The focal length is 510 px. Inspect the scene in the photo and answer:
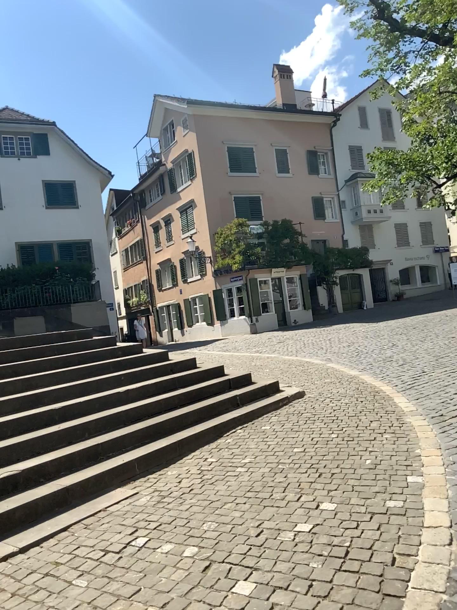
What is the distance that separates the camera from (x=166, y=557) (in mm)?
2822

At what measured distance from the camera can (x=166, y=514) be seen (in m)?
3.39

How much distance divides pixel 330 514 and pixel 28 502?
2.17m

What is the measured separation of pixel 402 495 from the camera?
3258 mm

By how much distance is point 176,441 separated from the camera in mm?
4957

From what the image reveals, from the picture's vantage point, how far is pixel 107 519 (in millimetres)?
3453

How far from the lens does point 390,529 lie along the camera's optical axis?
2.85 m

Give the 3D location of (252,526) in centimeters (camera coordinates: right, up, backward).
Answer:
(14, -135, -307)

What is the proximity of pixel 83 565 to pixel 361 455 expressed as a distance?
7.60 ft

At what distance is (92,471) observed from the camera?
426 cm

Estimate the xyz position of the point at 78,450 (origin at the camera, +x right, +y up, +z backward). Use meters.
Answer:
(-1.34, -1.30, -4.50)

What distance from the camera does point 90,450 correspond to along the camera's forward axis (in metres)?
4.56

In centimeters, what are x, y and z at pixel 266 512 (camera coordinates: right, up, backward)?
(24, -134, -326)

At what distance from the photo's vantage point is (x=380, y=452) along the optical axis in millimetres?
4137
